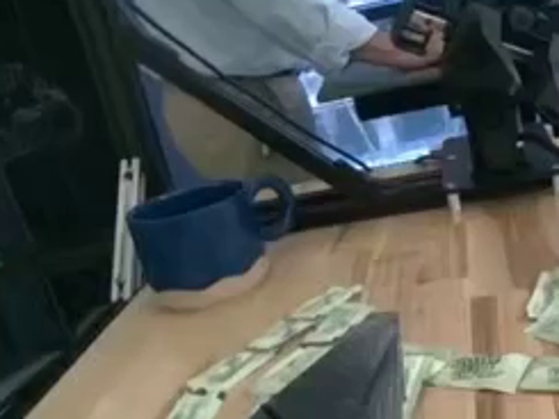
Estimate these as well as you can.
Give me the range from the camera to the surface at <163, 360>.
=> 58.8 centimetres
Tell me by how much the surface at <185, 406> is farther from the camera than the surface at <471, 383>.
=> 7.4 centimetres
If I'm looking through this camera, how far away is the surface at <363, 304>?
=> 58.4 centimetres
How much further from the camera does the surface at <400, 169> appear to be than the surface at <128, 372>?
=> 25.8 centimetres
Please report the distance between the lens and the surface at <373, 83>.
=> 106.2 centimetres
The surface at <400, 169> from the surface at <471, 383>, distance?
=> 43.7 centimetres
